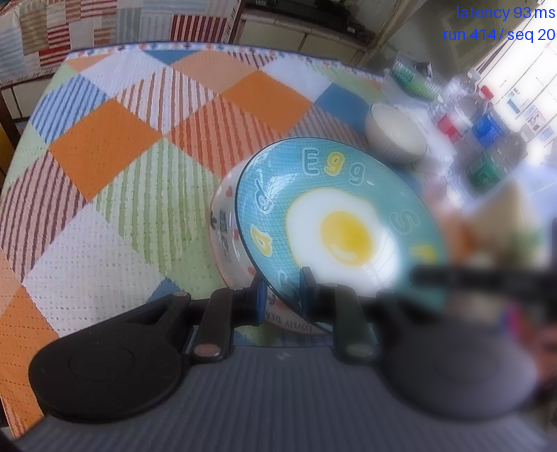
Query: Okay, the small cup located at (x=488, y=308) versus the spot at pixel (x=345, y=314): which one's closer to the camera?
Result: spot at pixel (x=345, y=314)
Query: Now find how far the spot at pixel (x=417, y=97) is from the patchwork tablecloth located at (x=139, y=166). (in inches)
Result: 22.0
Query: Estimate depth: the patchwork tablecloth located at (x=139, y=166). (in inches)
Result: 10.2
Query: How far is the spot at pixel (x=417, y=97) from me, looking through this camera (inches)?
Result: 19.1
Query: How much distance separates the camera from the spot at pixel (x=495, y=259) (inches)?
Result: 12.7
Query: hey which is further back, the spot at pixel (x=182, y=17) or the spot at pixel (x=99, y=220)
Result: spot at pixel (x=182, y=17)
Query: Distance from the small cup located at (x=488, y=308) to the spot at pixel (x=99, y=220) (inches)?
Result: 19.7
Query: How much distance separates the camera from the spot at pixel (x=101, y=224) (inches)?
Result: 8.5
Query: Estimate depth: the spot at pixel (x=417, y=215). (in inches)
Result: 9.0
